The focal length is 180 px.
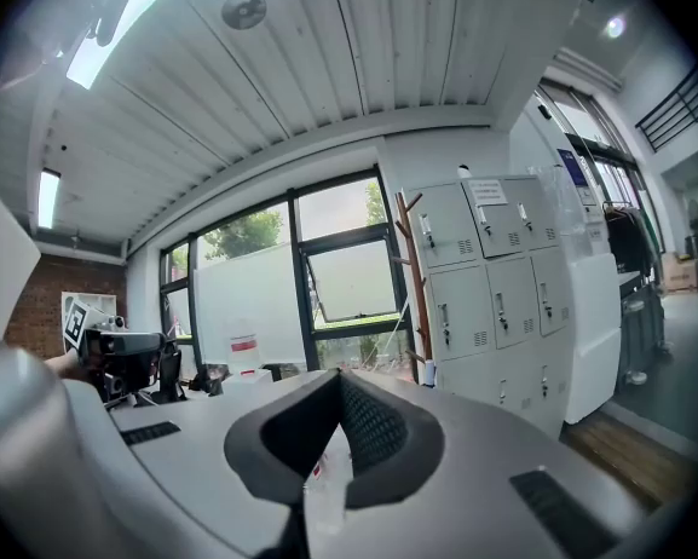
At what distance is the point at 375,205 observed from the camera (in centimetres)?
182.6

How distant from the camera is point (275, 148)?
1.578 m

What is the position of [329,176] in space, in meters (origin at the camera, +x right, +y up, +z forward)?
(-0.202, 1.133, 1.847)

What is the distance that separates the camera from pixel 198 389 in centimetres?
185.9

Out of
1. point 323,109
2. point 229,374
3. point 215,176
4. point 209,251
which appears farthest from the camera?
point 209,251

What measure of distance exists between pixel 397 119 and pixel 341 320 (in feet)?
6.833

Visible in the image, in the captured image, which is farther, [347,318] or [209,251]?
[209,251]

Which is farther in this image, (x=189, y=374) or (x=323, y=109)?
(x=189, y=374)

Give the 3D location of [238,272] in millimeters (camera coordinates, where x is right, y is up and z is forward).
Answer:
(-1330, 82, 2006)

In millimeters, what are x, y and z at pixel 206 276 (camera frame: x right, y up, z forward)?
(-1983, 45, 2148)

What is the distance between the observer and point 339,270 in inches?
73.96

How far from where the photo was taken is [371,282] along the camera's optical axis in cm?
185.2

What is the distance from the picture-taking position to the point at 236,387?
111.1cm

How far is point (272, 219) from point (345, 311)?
1.365m

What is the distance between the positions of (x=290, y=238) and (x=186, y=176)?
1.610 metres

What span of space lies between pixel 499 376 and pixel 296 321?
163.3 centimetres

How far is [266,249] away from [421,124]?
206.1 cm

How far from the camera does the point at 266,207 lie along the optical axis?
80.11 inches

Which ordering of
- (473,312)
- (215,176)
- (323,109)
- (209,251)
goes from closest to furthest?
(473,312)
(323,109)
(215,176)
(209,251)

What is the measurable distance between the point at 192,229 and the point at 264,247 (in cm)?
141.6

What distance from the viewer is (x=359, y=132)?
143.6cm

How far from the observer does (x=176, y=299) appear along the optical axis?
227.3 centimetres

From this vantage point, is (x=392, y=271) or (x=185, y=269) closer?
(x=392, y=271)
